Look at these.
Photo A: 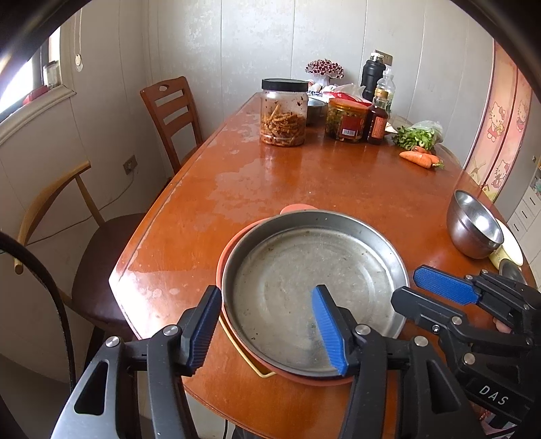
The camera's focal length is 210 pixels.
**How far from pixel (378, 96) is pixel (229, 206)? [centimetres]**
45.3 cm

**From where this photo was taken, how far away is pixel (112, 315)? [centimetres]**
43.9 cm

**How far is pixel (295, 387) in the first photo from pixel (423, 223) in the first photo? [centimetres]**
28.6 cm

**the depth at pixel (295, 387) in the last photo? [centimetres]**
12.5 cm

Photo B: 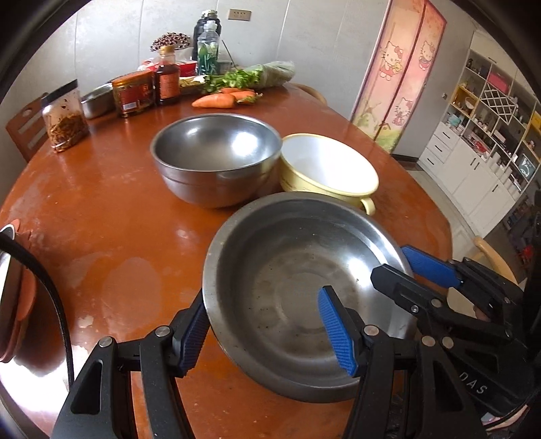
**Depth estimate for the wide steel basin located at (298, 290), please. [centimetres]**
15.1 cm

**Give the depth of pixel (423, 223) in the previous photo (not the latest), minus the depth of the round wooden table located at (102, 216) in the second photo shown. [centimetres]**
8.7 cm

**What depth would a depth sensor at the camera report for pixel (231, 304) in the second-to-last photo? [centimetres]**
13.4 cm

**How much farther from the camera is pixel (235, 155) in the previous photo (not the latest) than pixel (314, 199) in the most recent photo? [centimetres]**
20.9 cm

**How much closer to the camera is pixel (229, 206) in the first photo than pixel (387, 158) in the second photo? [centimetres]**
9.1 cm

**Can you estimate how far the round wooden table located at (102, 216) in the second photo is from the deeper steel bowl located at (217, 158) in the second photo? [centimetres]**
14.0 cm

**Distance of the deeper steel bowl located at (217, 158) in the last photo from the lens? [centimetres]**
19.8 cm

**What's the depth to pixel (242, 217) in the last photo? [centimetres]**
13.4 cm

